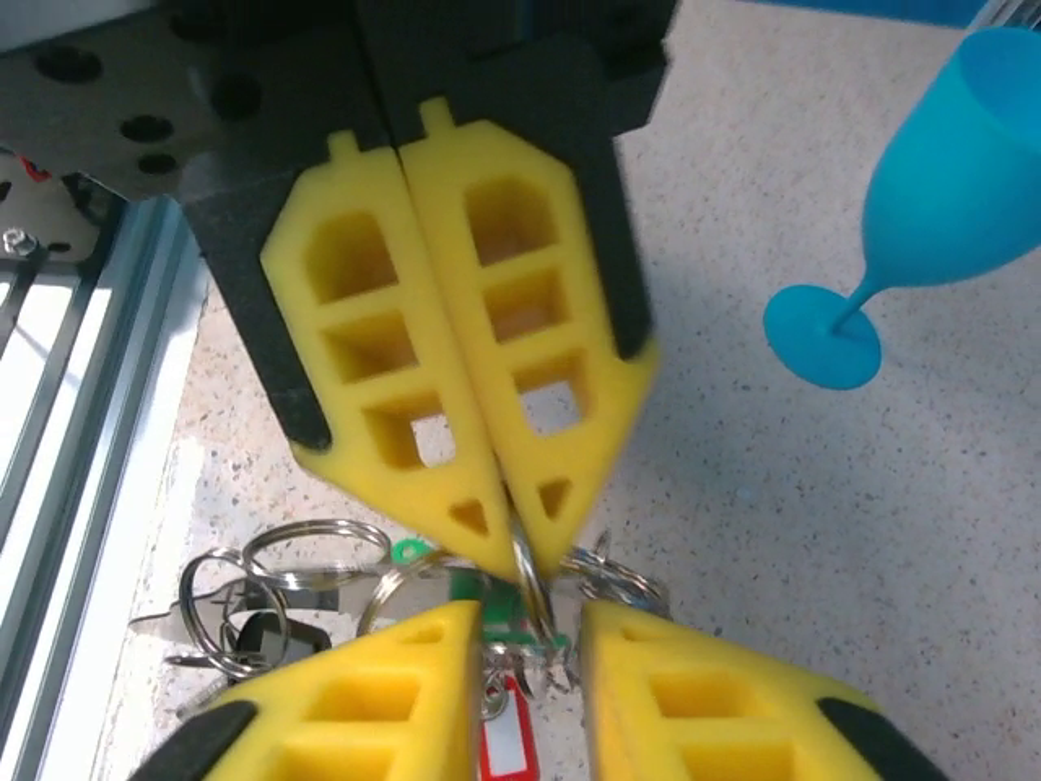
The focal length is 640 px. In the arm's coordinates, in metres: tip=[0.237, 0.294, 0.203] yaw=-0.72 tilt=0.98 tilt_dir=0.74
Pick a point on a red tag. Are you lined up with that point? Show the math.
Red tag: at (508, 739)
Spot straight below the gripper: (531, 634)
Offset right in the image ~ 0.023 m (measured parallel to the ground, though from here the point appears left of the landing spot)
Offset up in the image ~ -0.009 m
Image right, in the arm's axes = (cos(yaw), sin(yaw)) = (cos(-0.72), sin(-0.72)) = (0.752, -0.659)
Image up, in the arm's axes = (-sin(yaw), cos(yaw)) = (0.659, 0.752)
Move = offset right * image right + offset up * image up = 0.023 * (0.752, -0.659) + (-0.009) * (0.659, 0.752) = (0.011, -0.022) m
New position = tip + move = (0.237, 0.294) + (0.011, -0.022) = (0.248, 0.272) m
Distance to move = sqrt(0.011**2 + (-0.022)**2) = 0.025 m
Lined up (within 0.02 m)? 0.025 >= 0.02, so no
